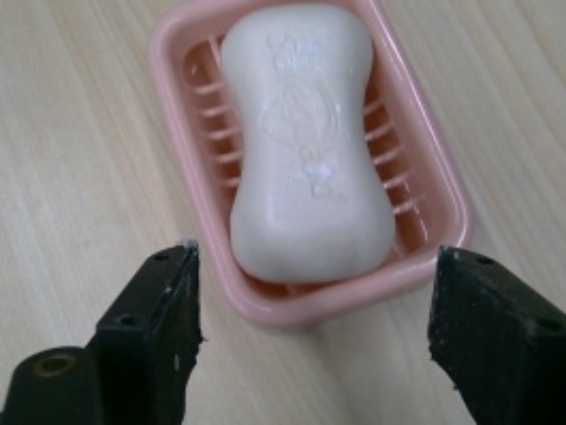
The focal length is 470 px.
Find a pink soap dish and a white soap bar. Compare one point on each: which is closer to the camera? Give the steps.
Pink soap dish: pixel (411, 156), depth: about 16.2 cm
White soap bar: pixel (310, 216), depth: about 13.3 cm
Compare the depths: 13.3 < 16.2
Closer: white soap bar
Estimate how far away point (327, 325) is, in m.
0.17
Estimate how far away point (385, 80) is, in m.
0.16
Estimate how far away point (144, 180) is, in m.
0.19
